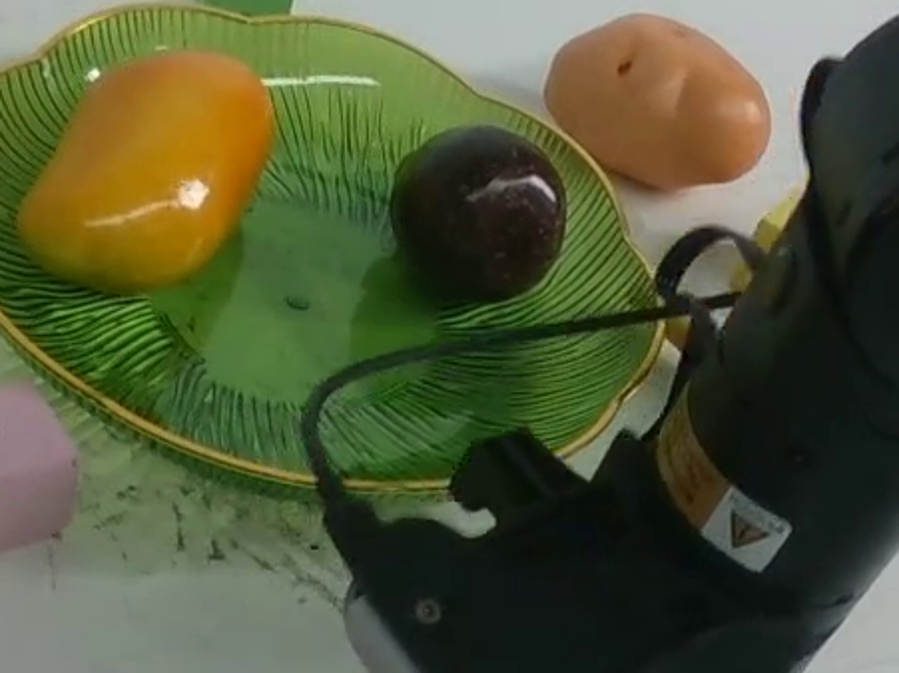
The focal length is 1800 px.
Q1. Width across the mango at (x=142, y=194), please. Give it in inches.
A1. Around 2.5 inches

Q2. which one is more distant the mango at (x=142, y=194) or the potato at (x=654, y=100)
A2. The potato

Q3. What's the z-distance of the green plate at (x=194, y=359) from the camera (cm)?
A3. Around 59.0 centimetres

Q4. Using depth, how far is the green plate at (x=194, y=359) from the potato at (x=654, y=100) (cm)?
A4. Around 23.0 centimetres

